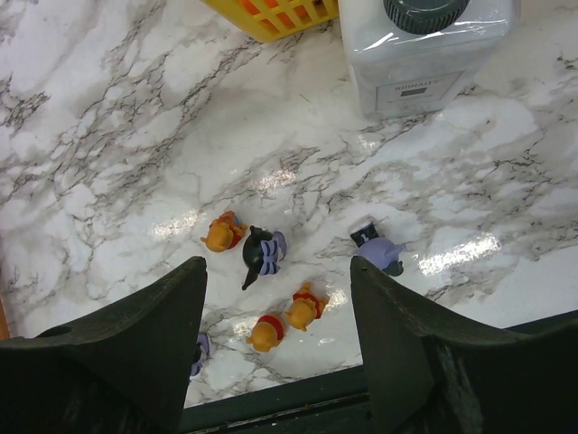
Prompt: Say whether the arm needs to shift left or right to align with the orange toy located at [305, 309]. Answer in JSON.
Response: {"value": "right"}

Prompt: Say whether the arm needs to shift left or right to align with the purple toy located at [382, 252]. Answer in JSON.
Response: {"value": "right"}

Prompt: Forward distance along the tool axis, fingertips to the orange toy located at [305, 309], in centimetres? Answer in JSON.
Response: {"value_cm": 5}

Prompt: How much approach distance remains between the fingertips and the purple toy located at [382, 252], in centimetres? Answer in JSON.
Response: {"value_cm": 9}

